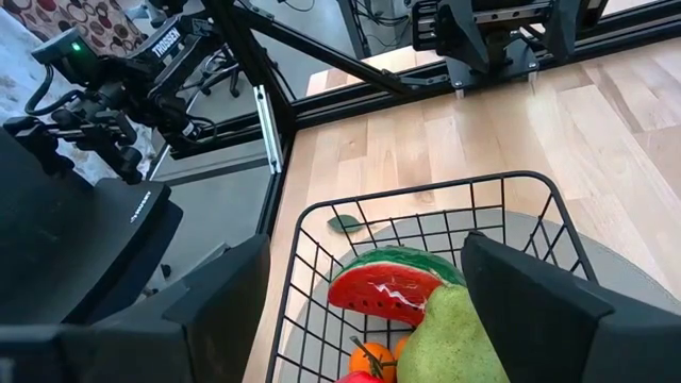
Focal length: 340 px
Question: How close are the fingertips to the green pear at x=458, y=335, distance-wise (cm)? Just the number.
Answer: 16.5

Question: The watermelon slice at x=385, y=289: still ahead of the fingertips after they advance 23cm in the direction they face? Return a boolean.
Answer: false

Question: What planar move lines the claw up with the watermelon slice at x=385, y=289, no forward motion (cm)?
Answer: 2.6 to the right and 13.2 down

